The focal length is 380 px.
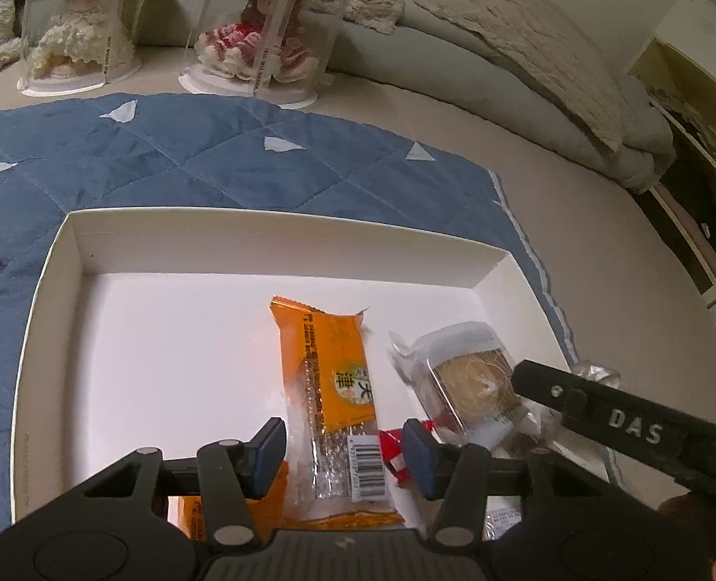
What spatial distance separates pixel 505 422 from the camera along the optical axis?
0.208m

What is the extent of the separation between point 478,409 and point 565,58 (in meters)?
0.939

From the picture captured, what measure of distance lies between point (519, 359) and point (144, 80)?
0.560 metres

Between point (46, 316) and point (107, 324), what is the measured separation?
4.7 cm

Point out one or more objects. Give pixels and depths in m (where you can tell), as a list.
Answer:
- orange snack bar packet (335, 375): 0.183 m
- white cardboard box (270, 214): 0.212 m
- blue quilt (194, 149): 0.287 m
- clear wrapper (469, 380)
- small red wrapper (393, 449)
- shelf (697, 174)

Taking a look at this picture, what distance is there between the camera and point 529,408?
0.719 feet

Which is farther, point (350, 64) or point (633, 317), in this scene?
point (350, 64)

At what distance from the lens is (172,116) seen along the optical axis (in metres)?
0.304

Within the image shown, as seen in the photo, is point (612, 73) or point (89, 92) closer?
point (89, 92)

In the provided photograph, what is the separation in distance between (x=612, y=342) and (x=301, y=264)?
0.423 m

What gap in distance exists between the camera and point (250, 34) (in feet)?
1.249

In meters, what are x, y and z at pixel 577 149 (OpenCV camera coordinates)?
(0.602, -0.408, 0.854)

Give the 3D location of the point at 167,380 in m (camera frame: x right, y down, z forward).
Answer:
(-0.101, 0.045, 0.176)

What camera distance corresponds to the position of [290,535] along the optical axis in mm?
55

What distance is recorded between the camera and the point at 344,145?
37.3 cm

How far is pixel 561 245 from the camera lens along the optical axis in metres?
0.505

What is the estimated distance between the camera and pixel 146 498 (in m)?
0.062

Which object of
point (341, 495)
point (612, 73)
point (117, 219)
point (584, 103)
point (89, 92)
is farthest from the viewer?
point (612, 73)
